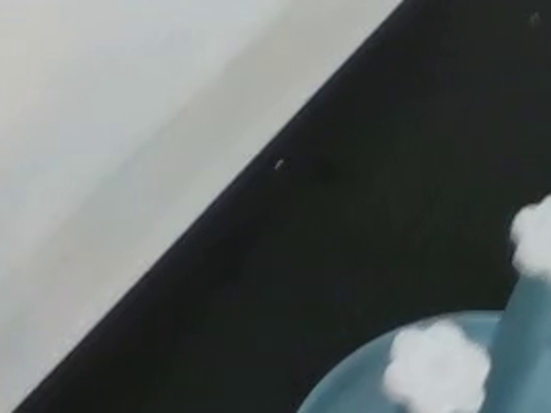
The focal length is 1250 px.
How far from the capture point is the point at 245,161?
569 mm

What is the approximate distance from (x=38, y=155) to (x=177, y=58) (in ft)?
0.231

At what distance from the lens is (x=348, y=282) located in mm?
551

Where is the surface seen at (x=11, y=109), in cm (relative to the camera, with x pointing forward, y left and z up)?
(40.1, 8.2, 3.0)

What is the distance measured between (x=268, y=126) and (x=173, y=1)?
0.135 m

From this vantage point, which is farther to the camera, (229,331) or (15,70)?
(229,331)

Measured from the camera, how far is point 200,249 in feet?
1.838

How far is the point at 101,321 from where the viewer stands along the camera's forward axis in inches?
21.42

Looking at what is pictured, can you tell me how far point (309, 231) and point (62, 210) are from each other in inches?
5.42

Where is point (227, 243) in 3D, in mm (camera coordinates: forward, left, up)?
(561, 22, -17)

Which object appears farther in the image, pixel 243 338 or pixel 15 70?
pixel 243 338

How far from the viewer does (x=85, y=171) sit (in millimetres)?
459

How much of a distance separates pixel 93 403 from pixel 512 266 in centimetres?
19.2

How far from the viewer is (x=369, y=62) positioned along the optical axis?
612 mm

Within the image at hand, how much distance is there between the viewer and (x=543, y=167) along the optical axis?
578 millimetres

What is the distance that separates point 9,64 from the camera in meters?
0.386

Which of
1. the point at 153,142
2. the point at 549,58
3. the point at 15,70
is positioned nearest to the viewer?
the point at 15,70

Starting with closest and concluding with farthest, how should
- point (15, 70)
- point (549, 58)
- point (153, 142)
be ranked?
point (15, 70) < point (153, 142) < point (549, 58)

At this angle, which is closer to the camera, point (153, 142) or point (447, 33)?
point (153, 142)

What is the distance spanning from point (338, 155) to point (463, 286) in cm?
8.8

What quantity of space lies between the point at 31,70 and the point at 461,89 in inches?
10.39

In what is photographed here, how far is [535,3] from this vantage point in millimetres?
632

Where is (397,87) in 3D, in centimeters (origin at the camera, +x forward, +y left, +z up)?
(60.4, -5.9, 5.8)
